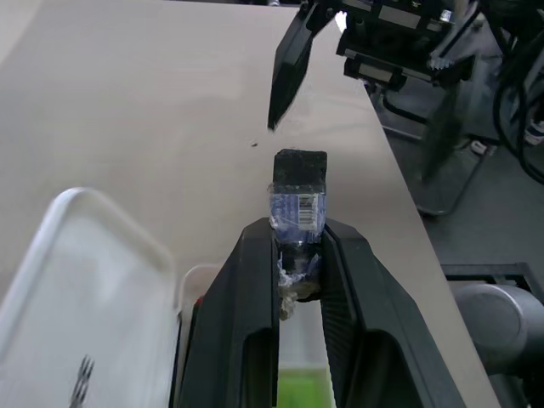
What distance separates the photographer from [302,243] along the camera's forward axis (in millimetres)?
87

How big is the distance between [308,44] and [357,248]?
0.15 m

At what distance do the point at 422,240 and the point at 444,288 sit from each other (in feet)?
0.14

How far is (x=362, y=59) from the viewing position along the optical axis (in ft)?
0.70

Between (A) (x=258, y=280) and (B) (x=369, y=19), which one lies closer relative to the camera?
(A) (x=258, y=280)

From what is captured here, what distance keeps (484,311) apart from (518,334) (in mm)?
38

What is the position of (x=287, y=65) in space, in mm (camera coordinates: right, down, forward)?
(8, -75, 181)

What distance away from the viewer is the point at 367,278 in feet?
0.23

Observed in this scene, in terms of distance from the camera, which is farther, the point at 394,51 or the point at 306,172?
the point at 394,51

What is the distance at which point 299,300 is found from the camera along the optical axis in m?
0.09

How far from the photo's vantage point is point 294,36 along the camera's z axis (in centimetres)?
18.9

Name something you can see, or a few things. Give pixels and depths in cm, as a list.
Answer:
- dark-capped marker (297, 195): 9.2 cm

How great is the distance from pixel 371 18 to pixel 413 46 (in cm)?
3.0

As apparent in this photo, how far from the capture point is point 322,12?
0.638ft

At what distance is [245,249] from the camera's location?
76mm

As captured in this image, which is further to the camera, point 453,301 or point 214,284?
point 453,301

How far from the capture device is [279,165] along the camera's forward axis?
0.319ft

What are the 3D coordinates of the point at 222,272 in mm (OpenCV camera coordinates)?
(-11, 14, 72)
